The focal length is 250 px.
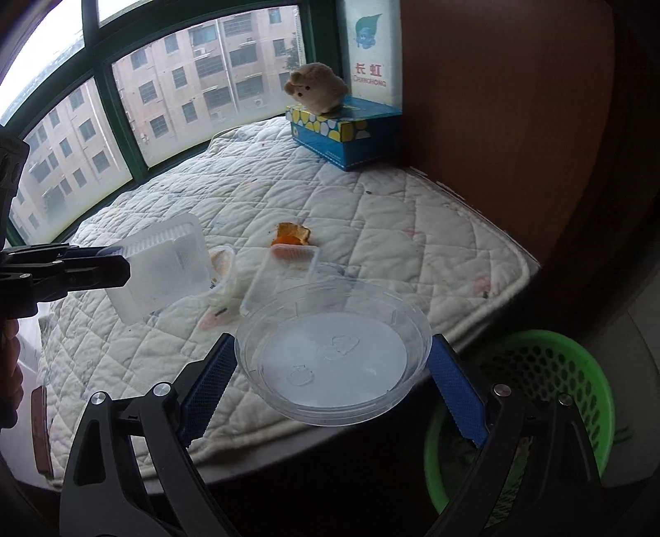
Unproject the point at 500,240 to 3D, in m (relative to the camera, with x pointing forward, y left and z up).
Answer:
(0.268, -0.210, 0.033)

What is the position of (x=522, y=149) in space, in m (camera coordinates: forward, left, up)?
(0.204, -0.213, 0.131)

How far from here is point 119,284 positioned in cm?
11.3

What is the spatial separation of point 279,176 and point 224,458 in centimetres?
42.1

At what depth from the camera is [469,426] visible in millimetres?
62

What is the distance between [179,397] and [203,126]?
782 millimetres

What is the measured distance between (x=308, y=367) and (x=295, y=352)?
1.3 cm

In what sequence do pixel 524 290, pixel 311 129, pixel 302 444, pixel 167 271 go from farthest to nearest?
pixel 311 129, pixel 524 290, pixel 302 444, pixel 167 271

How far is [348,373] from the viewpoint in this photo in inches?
4.39

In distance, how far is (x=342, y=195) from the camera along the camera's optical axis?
1.185 feet

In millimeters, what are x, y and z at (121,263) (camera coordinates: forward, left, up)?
(111, 124, 2)

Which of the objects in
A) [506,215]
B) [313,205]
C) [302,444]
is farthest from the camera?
[313,205]

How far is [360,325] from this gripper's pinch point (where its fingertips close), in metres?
0.017

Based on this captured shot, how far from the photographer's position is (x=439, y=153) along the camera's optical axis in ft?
1.081

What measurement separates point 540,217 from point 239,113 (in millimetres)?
781

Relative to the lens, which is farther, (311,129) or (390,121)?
(311,129)

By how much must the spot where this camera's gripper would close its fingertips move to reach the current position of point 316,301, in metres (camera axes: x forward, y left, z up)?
(0.026, 0.011, 0.015)

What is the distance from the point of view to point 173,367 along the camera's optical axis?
0.686ft

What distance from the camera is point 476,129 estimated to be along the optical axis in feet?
0.814

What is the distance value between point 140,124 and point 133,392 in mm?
698

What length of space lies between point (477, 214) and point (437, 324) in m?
0.190

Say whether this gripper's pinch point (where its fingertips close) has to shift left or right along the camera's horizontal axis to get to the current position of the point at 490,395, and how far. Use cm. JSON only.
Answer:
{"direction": "right", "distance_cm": 5.0}

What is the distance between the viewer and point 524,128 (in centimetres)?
18.6

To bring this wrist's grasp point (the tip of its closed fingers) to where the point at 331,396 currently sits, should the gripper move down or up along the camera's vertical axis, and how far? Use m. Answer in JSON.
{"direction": "down", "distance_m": 0.020}

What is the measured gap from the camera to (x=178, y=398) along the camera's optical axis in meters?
0.064

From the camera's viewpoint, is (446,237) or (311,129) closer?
(446,237)

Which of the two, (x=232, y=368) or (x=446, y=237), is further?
(x=446, y=237)
